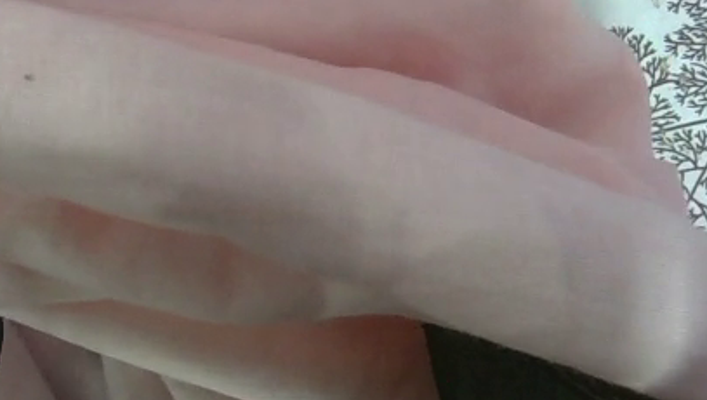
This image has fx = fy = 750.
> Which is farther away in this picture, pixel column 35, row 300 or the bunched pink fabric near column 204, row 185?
pixel column 35, row 300
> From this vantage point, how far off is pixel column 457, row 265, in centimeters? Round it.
10
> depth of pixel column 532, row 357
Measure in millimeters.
107
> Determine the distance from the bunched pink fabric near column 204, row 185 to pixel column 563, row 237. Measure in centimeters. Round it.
5
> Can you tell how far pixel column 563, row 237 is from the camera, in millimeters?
104
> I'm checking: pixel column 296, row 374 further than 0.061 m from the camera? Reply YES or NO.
YES
